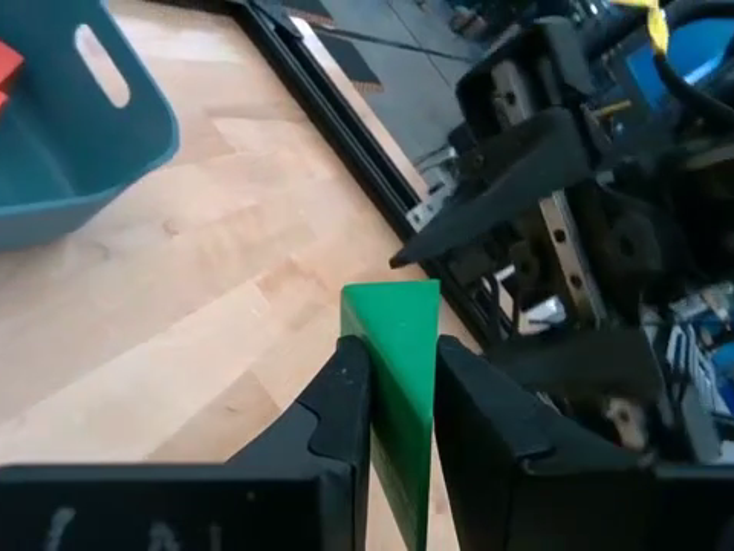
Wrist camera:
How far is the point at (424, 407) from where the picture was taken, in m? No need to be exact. About 0.08 metres
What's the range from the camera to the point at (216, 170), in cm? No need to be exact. About 37 centimetres
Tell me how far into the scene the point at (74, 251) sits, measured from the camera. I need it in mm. About 247 millimetres
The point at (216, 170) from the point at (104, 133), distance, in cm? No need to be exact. About 12 centimetres
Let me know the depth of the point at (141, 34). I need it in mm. About 386 millimetres
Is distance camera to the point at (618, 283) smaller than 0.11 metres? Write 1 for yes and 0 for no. 0
